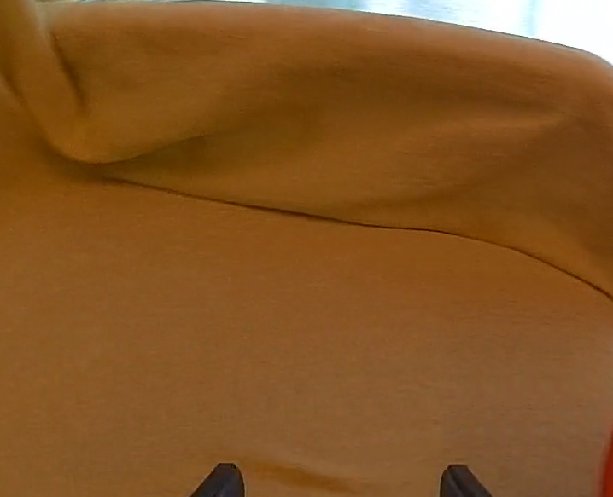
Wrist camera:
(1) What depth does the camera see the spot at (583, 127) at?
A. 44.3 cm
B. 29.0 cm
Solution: A.
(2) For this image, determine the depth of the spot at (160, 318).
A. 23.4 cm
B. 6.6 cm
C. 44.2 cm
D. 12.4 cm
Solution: C.
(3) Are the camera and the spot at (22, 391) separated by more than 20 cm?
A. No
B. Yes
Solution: B.
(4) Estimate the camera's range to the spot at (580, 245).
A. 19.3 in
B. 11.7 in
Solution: A.
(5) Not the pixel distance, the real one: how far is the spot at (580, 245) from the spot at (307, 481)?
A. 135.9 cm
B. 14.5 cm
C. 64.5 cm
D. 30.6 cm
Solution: D.
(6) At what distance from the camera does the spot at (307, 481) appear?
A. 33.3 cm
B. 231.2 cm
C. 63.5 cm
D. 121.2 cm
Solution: A.
